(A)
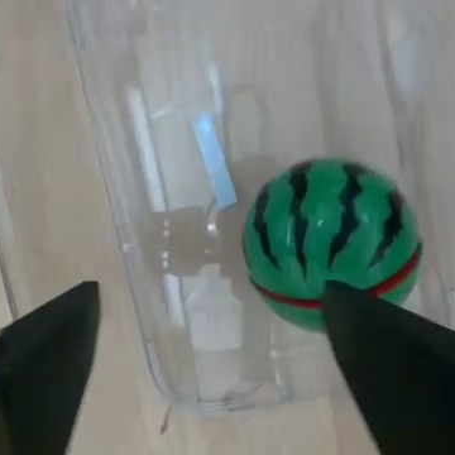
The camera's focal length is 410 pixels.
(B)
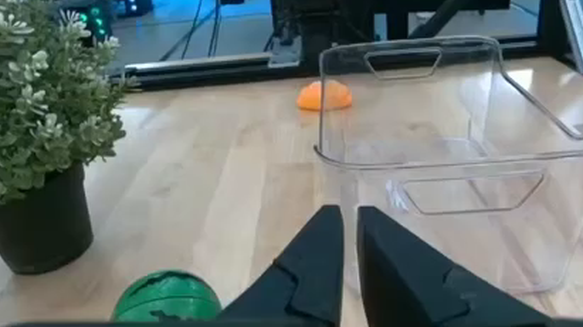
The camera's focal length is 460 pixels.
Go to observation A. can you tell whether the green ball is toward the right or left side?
Right.

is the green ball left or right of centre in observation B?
Left.

